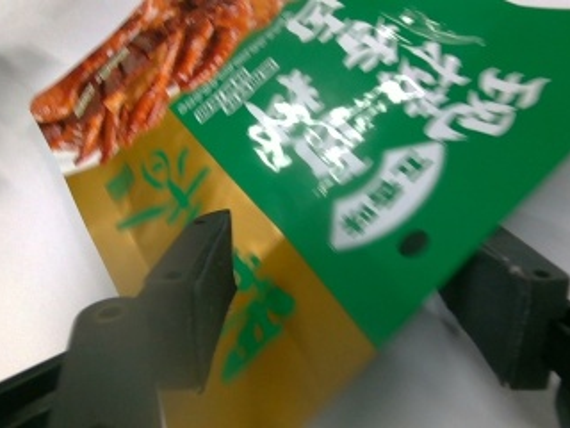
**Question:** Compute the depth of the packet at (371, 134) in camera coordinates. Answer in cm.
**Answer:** 12.4 centimetres

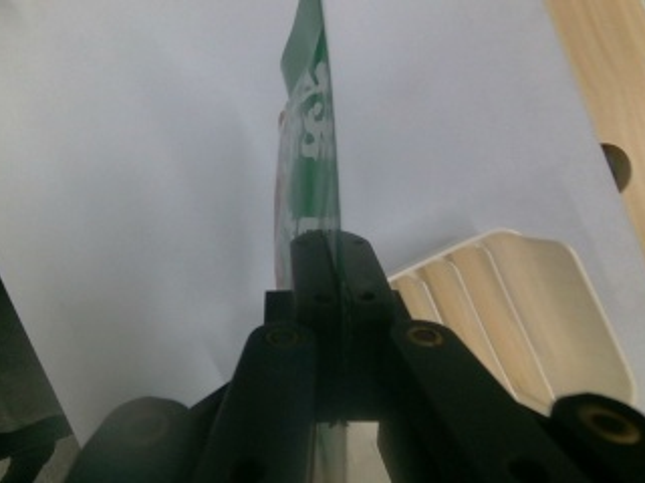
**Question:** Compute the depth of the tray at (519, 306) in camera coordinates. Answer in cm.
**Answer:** 36.2 centimetres

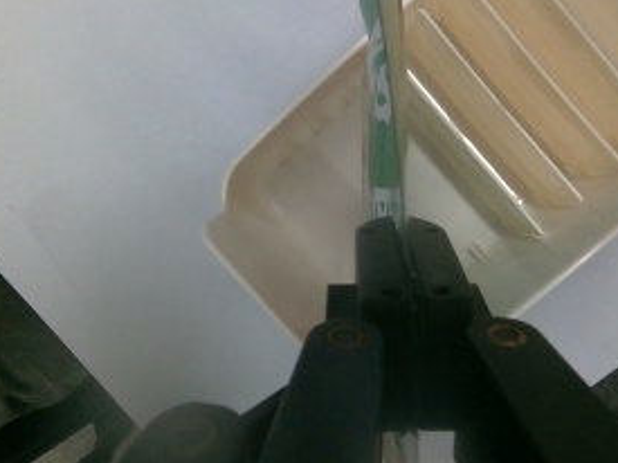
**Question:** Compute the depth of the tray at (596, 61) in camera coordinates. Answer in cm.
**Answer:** 23.4 centimetres

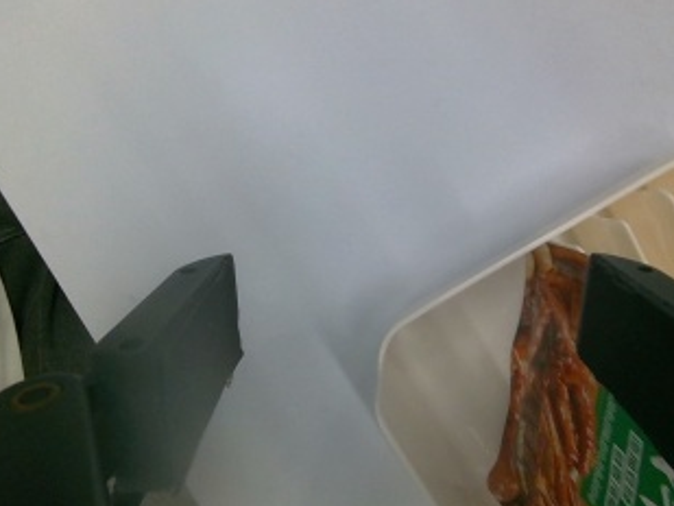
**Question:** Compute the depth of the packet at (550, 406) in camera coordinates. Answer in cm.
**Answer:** 22.3 centimetres

